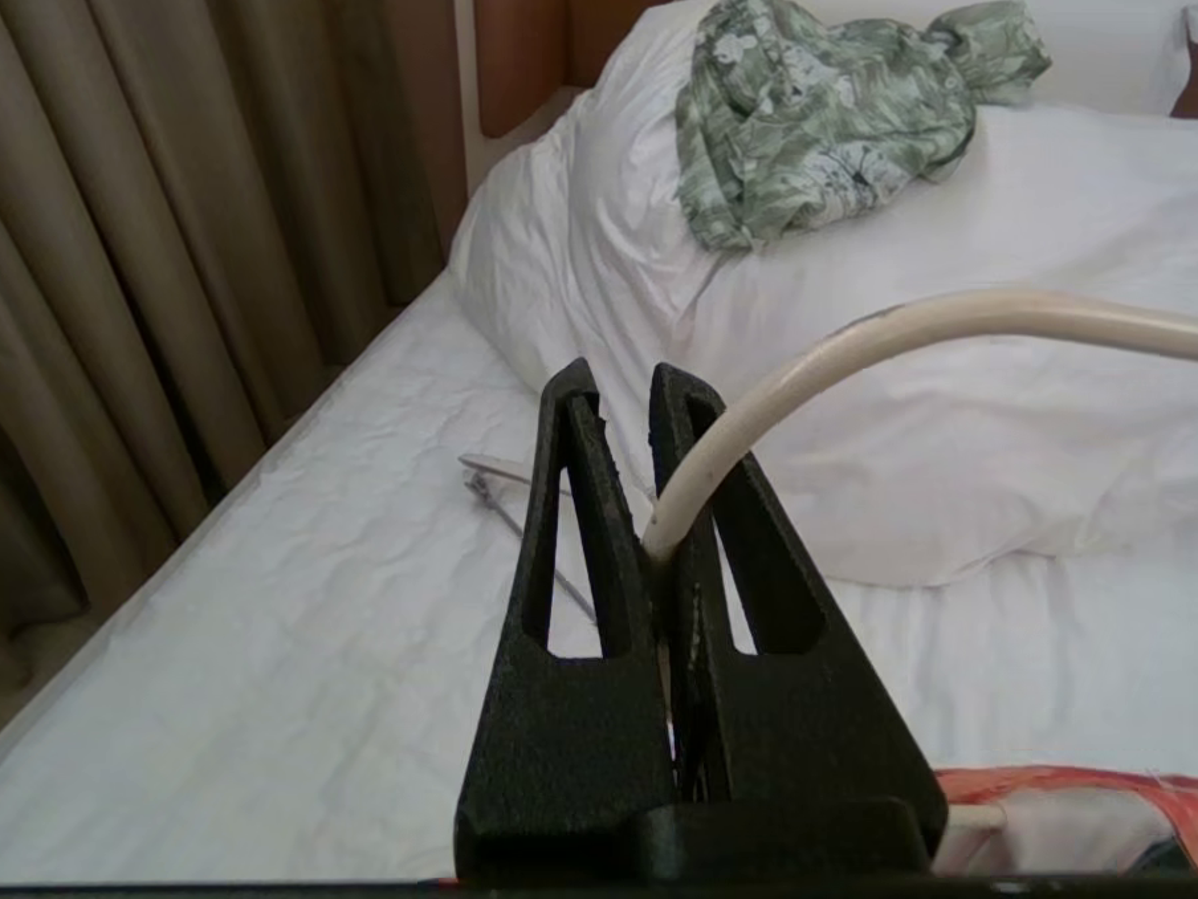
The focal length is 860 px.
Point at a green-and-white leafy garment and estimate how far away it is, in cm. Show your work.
Pixel: (831, 104)
Edge pixels: (676, 139), (1031, 20)
Span in the image = sqrt((1031 - 676)^2 + (139 - 20)^2) = 374 px
Physical span: about 43.4 cm
Depth = focal length * physical span / span in the image = 860 * 43.4 / 374 = 99.8 cm
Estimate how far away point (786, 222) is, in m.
0.888
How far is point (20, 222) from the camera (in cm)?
140.7
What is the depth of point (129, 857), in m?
0.763
